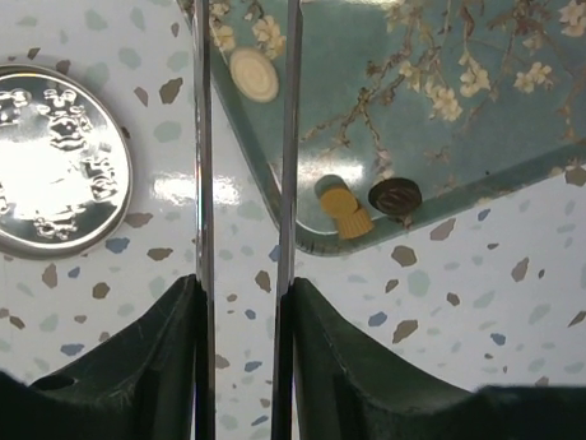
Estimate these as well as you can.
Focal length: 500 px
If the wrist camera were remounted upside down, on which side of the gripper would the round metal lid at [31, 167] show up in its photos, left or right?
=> right
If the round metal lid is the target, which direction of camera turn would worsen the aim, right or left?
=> right
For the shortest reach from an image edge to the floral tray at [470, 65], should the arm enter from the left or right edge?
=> right
